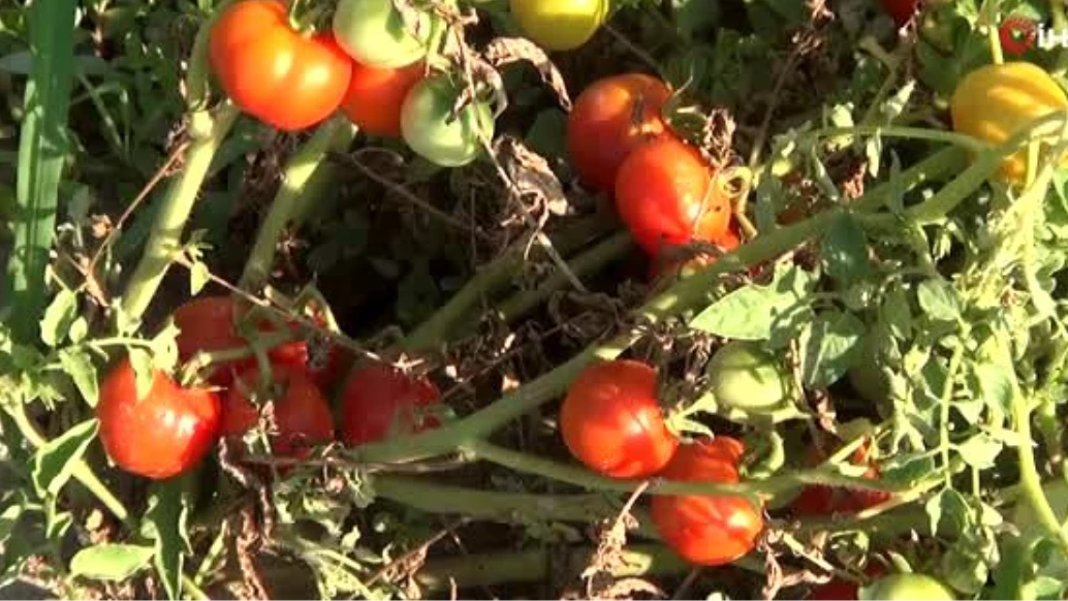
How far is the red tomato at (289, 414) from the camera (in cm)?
118.8
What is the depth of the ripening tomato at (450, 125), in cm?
102.1
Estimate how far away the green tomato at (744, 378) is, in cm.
103.2
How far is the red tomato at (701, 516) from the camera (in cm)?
110.4
